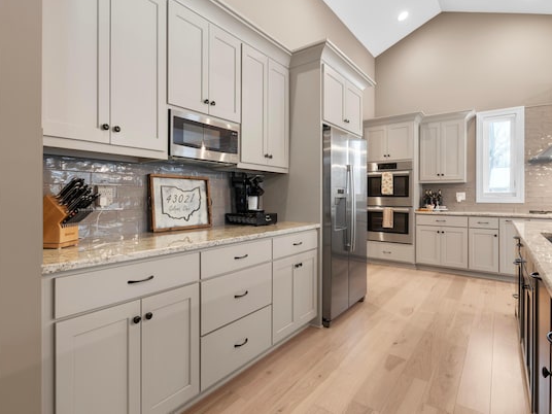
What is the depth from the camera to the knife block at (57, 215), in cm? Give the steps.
Edges: (51, 193), (51, 249)
Actual span across the line of sight ≈ 26.3 cm
Apparent span = 249 - 193 = 56 px
Focal length ≈ 320 px
Distance = focal length × actual span / apparent span = 320 × 26.3 / 56 = 150.3 cm
